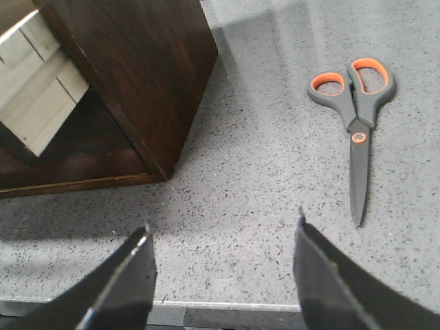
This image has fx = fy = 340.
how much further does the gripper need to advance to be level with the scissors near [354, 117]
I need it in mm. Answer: 189 millimeters
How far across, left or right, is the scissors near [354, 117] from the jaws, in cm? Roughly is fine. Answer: right 12 centimeters
